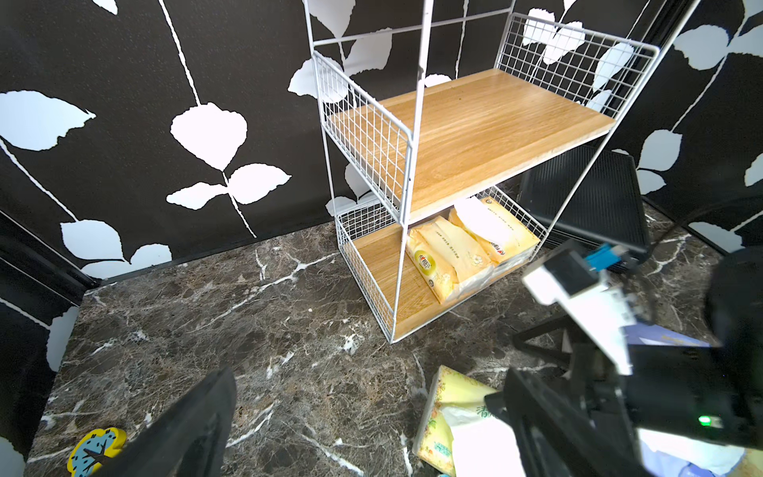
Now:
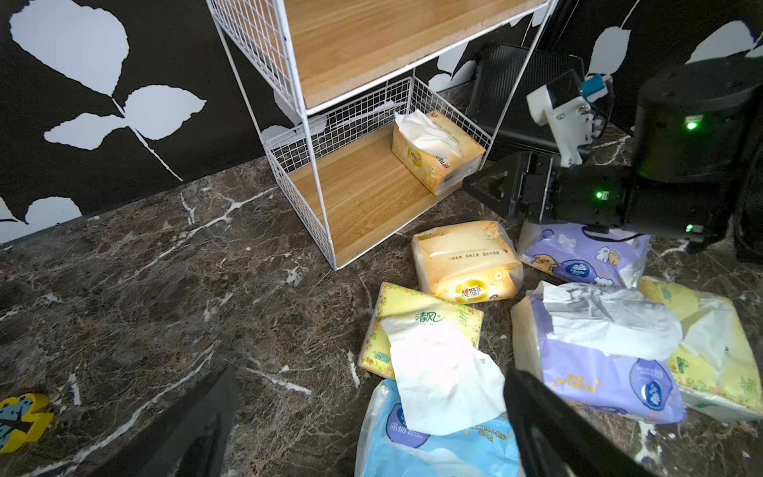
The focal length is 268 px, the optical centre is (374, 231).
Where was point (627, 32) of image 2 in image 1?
[678, 136]
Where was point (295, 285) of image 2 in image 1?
[351, 353]
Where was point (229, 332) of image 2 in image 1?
[288, 394]
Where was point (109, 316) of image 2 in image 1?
[186, 360]
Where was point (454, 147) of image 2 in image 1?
[510, 235]
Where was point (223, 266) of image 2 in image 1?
[287, 324]
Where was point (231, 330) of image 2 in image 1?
[290, 392]
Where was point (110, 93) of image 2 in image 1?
[222, 169]
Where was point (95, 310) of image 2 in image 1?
[175, 352]
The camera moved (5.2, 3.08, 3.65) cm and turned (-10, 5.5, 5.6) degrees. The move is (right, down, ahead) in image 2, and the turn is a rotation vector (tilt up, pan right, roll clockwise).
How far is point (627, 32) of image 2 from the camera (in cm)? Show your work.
Match in image 1: (678, 136)
Lens distortion: small, but non-square pixels can throw off triangulation
Depth ≈ 56.5 cm
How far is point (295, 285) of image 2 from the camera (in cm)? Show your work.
Match in image 1: (351, 353)
Lens distortion: small, but non-square pixels can throw off triangulation
Depth ≈ 37.4 cm
